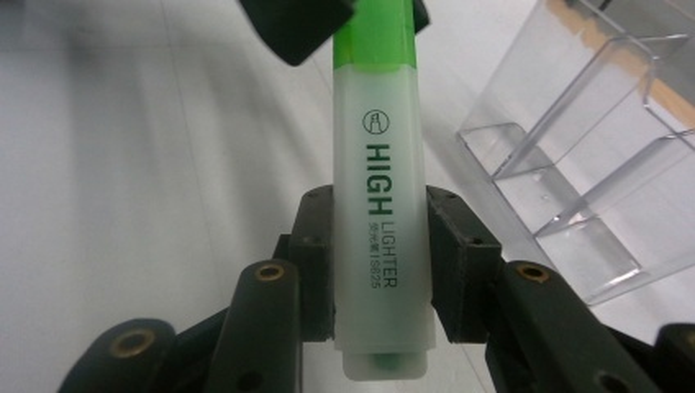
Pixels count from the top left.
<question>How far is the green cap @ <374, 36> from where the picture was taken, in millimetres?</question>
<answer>88mm</answer>
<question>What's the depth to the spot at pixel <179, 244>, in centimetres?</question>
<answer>15.9cm</answer>
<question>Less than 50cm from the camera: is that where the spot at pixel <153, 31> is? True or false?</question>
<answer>true</answer>
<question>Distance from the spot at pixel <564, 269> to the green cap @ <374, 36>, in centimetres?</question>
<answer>17.2cm</answer>
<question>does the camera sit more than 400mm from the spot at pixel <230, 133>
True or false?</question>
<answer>false</answer>
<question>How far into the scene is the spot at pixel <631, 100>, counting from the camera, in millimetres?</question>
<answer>143mm</answer>
